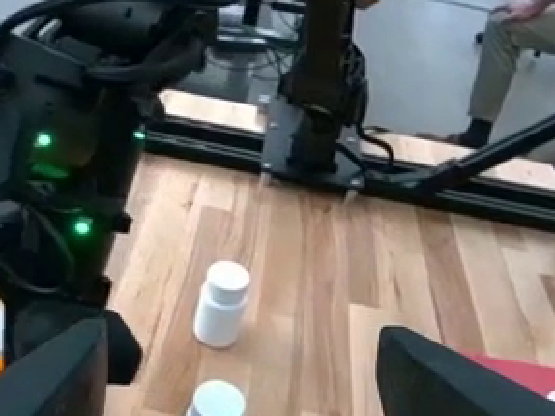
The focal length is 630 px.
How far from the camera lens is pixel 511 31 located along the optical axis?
2.522 m

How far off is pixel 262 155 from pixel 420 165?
21.4cm

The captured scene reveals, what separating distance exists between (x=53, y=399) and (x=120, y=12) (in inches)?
11.35

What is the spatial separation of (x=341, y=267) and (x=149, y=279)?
0.206 metres

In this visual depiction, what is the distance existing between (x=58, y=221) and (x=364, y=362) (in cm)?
33.7

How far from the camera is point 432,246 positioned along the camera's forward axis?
747 millimetres

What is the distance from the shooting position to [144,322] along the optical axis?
0.549m

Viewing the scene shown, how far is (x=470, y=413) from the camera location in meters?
0.080

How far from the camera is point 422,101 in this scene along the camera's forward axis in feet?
9.977

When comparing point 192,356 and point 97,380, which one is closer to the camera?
point 97,380

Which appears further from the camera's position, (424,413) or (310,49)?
(310,49)

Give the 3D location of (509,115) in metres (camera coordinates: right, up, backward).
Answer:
(1.008, 0.404, -2.944)

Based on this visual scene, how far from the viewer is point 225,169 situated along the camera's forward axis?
790 mm

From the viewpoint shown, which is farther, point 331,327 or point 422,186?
point 422,186

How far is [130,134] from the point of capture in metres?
0.346

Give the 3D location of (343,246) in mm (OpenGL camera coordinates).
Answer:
(70, -44, -710)

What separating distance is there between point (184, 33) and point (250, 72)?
7.718 feet

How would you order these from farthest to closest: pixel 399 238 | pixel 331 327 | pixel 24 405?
pixel 399 238 > pixel 331 327 > pixel 24 405

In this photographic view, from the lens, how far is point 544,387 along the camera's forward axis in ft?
1.648

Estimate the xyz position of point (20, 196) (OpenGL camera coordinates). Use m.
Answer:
(-0.122, 0.006, -0.285)

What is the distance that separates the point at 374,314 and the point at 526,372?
15.7 centimetres

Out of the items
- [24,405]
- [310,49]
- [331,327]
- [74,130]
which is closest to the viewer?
[24,405]

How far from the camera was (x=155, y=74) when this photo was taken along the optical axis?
0.316 metres
